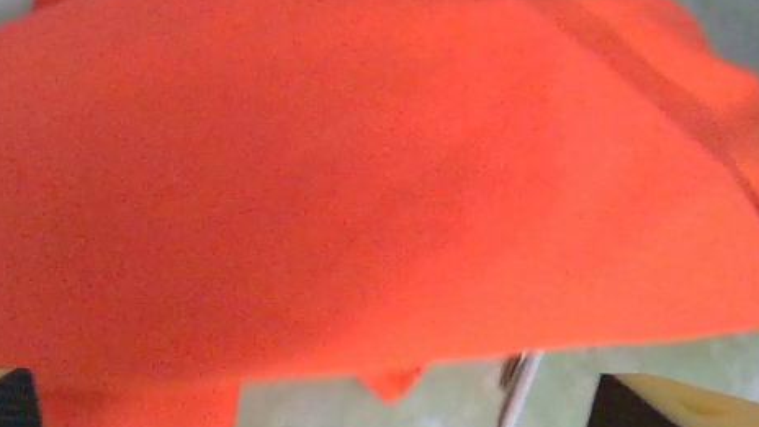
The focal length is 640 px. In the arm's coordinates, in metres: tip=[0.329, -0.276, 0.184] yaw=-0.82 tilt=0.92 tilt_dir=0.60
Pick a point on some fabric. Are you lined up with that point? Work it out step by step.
Fabric: at (179, 187)
Going straight down, the gripper lands at: (233, 401)
Offset right in the image ≈ -0.024 m
Offset up in the image ≈ 0.068 m
Image right, in the arm's axes = (cos(yaw), sin(yaw)) = (cos(-0.82), sin(-0.82)) = (0.682, -0.731)
Image up, in the arm's axes = (-sin(yaw), cos(yaw)) = (0.731, 0.682)
Move = offset right · image right + offset up · image up = -0.024 · (0.682, -0.731) + 0.068 · (0.731, 0.682) = (0.033, 0.064) m
New position = tip + move = (0.329, -0.276) + (0.033, 0.064) = (0.362, -0.212) m
Length of the move = √(0.033² + 0.064²) = 0.072 m
Lined up (within 0.02 m)? 0.072 ≥ 0.02, so no
